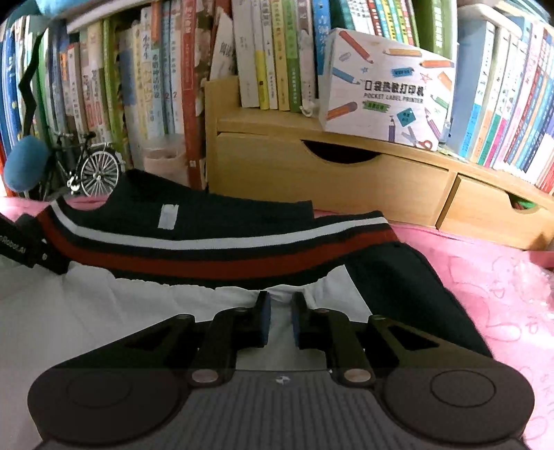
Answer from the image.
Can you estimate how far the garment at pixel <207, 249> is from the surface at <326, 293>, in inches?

3.3 in

